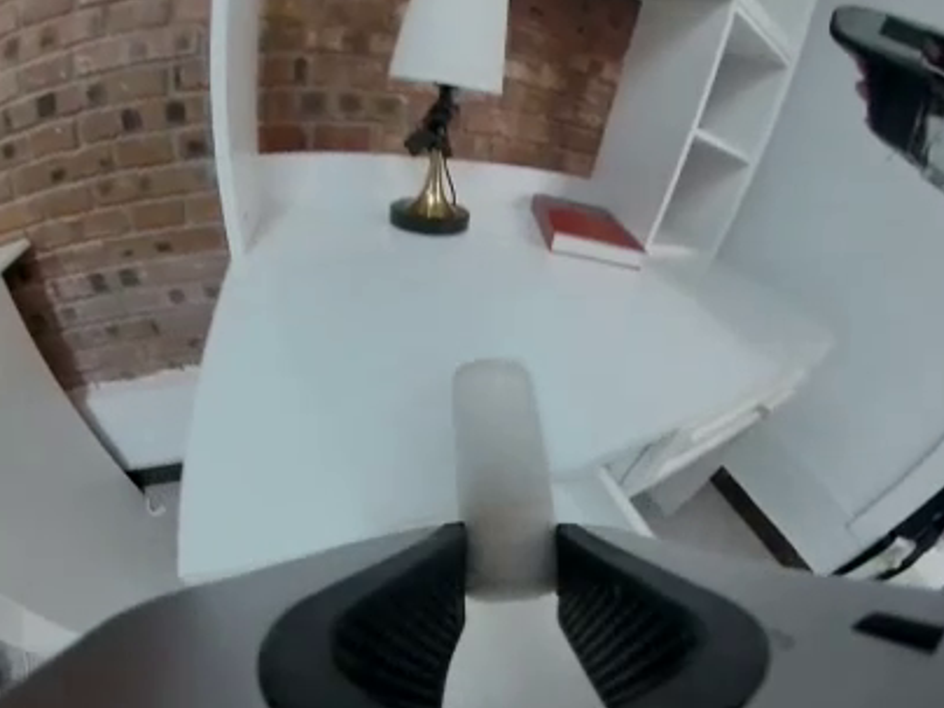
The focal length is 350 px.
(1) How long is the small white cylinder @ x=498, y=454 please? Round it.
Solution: 3 inches
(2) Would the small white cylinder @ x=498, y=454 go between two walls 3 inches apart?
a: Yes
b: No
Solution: a
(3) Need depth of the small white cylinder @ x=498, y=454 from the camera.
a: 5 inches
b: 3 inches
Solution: a
